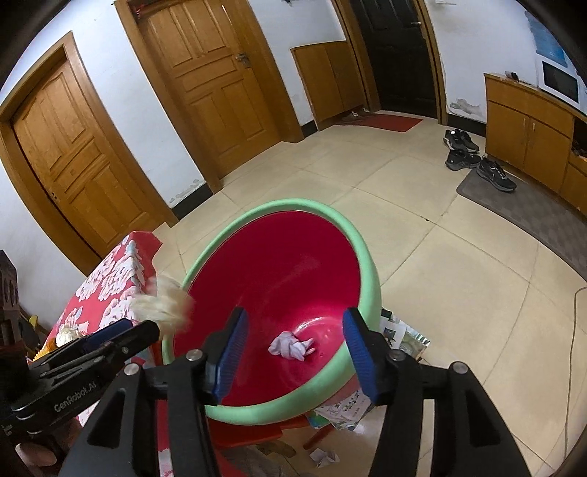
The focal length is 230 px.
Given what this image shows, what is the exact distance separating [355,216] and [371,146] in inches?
31.14

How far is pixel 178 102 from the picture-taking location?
4.176 ft

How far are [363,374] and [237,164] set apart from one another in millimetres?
2117

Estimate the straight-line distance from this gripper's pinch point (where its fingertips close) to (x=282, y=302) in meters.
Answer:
0.276

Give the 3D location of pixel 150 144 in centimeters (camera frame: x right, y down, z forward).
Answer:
(-102.1, -79.4, 122.4)

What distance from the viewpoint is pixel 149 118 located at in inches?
43.90

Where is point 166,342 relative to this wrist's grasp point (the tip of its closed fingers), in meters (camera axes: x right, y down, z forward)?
(-0.144, 0.062, 0.081)

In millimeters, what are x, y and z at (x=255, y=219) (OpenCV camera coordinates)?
(-51, -47, 292)

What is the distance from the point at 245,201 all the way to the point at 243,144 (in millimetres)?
795

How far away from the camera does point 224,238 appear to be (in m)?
0.301

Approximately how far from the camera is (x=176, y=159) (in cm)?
140.4

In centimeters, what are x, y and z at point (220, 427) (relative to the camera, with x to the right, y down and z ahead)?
(-8.5, 19.9, 19.4)

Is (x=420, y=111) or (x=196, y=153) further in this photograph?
(x=420, y=111)

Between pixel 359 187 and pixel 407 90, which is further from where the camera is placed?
pixel 407 90

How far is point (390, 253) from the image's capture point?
814mm

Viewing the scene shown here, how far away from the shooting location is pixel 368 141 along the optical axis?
1519mm

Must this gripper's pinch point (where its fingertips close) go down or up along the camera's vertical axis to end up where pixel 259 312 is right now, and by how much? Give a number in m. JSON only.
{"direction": "down", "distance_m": 0.063}

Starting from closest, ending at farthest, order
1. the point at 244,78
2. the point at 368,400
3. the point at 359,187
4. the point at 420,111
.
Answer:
the point at 368,400 → the point at 359,187 → the point at 244,78 → the point at 420,111

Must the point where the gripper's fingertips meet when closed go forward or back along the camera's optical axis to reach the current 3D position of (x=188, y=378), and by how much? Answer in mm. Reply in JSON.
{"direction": "back", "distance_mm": 68}

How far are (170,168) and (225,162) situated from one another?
0.557 m

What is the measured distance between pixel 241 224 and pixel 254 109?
1971 millimetres

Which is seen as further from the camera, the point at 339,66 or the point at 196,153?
the point at 339,66

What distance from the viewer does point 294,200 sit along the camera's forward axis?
256 mm

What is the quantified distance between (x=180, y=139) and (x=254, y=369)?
1.637 metres

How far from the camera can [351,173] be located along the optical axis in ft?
4.184

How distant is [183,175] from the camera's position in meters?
1.503

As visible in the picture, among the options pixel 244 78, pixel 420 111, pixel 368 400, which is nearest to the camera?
pixel 368 400
